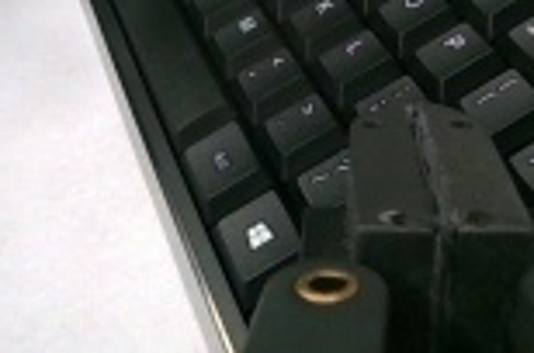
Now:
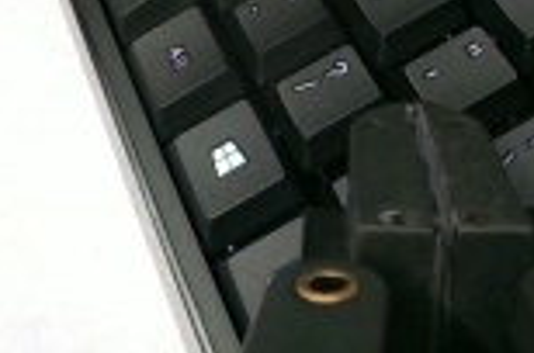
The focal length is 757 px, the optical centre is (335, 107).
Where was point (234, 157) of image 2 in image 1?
[264, 234]
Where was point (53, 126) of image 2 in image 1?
[120, 222]
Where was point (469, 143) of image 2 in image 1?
on the gripper
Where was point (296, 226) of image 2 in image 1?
hidden
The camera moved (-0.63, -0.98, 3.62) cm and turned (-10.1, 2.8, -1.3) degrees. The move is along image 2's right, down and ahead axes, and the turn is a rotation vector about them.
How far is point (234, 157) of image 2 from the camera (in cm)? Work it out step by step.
Match in image 1: (264, 234)
Lens distortion: small
Without the rotation = (264, 234) rotated by (10.1, -2.8, 1.3) degrees = (226, 98)
Shift in y = 98 - 157 = -59 px
Pixels from centre = 98 - 107 = -9 px
Depth = (focal length × move down - pixels from centre × move ahead) / shift = (757 × (-0.98) - (-9) × 3.62) / (-59) = (-741.86 - (-32.58)) / (-59) = -709.28 / (-59) = 12.0 cm
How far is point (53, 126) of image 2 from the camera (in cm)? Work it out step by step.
Match in image 1: (120, 222)
Lens distortion: small
Without the rotation = (120, 222) rotated by (10.1, -2.8, 1.3) degrees = (81, 83)
Shift in y = 83 - 126 = -43 px
Pixels from centre = 83 - 107 = -24 px
Depth = (focal length × move down - pixels from centre × move ahead) / shift = (757 × (-0.98) - (-24) × 3.62) / (-43) = (-741.86 - (-86.88)) / (-43) = -654.98 / (-43) = 15.2 cm
